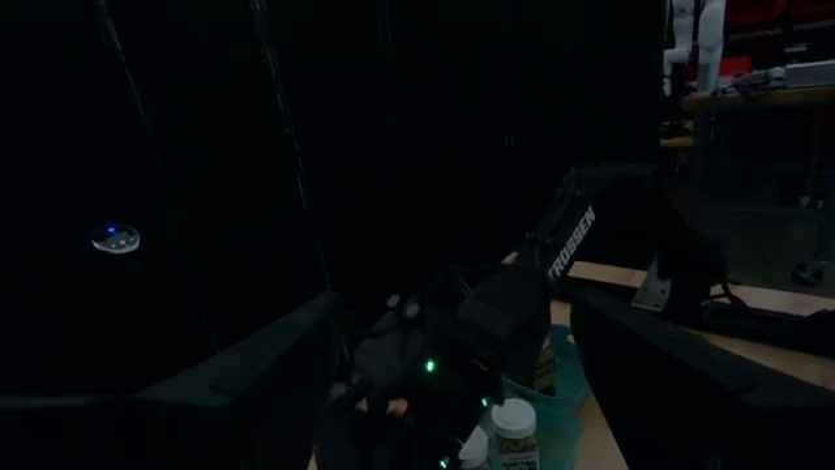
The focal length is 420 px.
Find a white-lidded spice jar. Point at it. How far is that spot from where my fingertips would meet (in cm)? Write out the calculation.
Where the fingertips would meet: pixel (459, 313), depth ≈ 11.0 cm
White-lidded spice jar: pixel (514, 415), depth ≈ 43.0 cm
Ahead = object depth − fingertip depth = 43.0 − 11.0 = 32.0 cm
Right of the fingertips ≈ 8.6 cm
Down from the fingertips ≈ 16.1 cm
Total distance = √(ahead² + right² + down²) = √(32.0² + 8.6² + 16.1²) = 36.8 cm
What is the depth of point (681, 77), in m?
2.363
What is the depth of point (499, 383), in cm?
37.0
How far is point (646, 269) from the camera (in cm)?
88.3
